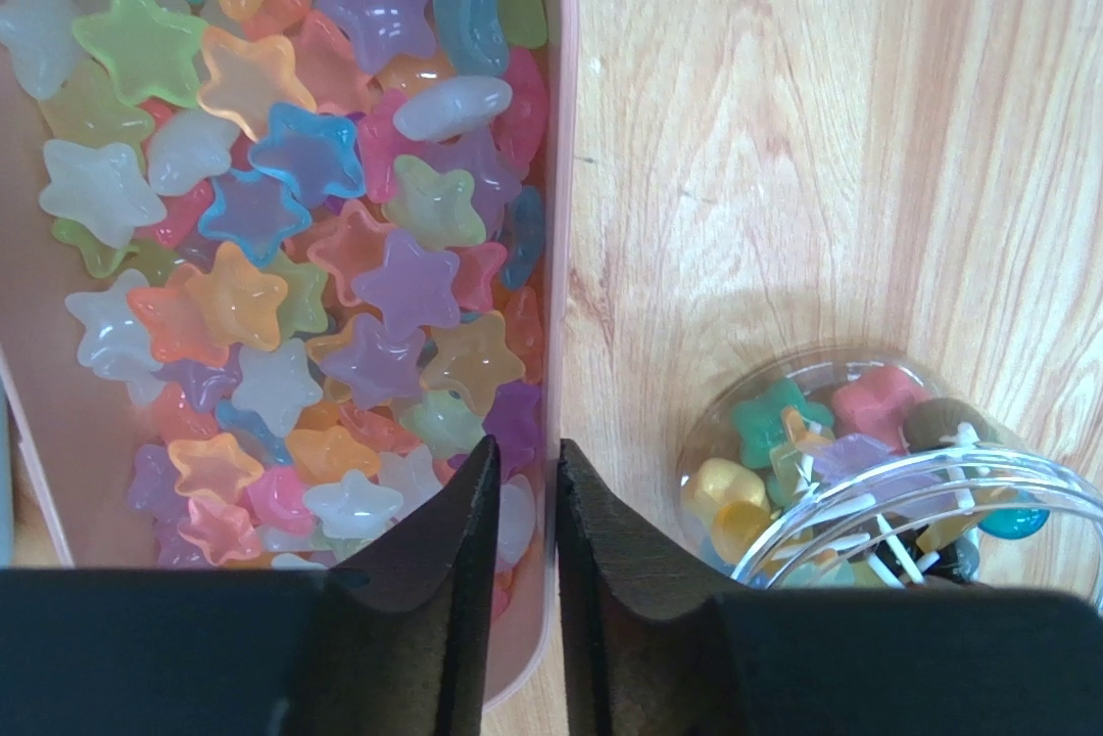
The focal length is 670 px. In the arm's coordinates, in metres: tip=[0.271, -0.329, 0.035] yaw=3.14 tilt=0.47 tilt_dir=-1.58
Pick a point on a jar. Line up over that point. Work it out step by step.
Jar: at (860, 487)
Going straight down, the gripper lands at: (527, 450)
Offset right in the picture ~ 0.066 m
Offset up in the picture ~ 0.004 m
Picture right, in the arm's axes = (cos(yaw), sin(yaw)) = (cos(3.14), sin(3.14)) = (-1.000, 0.002)
Picture up, in the arm's axes = (-sin(yaw), cos(yaw)) = (-0.002, -1.000)
Move = offset right * picture right + offset up * picture up = 0.066 * (-1.000, 0.002) + 0.004 * (-0.002, -1.000) = (-0.066, -0.004) m
New position = tip + move = (0.271, -0.329) + (-0.066, -0.004) = (0.205, -0.333) m
Length of the move = sqrt((-0.066)**2 + (-0.004)**2) = 0.066 m
Lined up before the move (within 0.02 m)? 0.066 >= 0.02, so no
